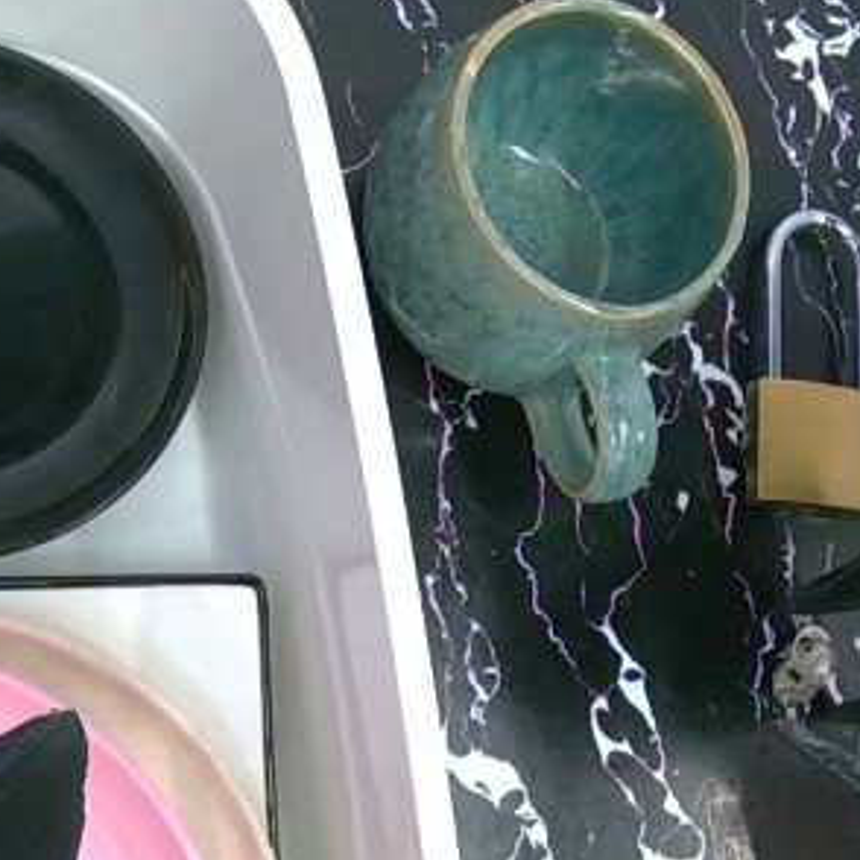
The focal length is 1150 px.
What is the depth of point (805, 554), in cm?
42.5
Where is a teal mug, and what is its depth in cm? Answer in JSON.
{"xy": [554, 209], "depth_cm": 38.9}
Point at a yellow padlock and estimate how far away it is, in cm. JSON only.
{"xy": [814, 431], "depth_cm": 41.1}
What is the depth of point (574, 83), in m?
0.353
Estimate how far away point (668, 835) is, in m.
0.398
